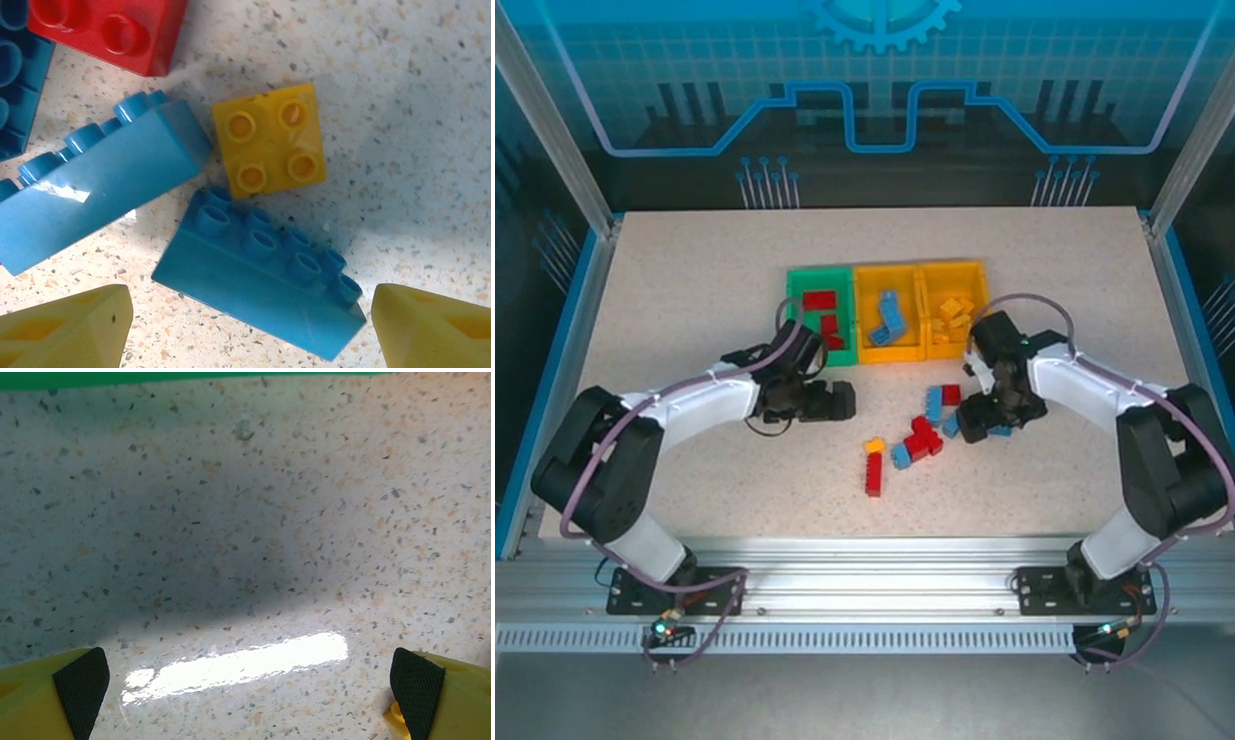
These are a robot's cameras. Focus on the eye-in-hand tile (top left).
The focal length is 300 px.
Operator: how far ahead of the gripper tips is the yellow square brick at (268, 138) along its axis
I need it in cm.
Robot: Something like 2.2 centimetres.
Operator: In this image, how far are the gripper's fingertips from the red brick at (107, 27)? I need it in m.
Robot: 0.084 metres.
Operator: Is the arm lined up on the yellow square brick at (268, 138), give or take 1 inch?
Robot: No
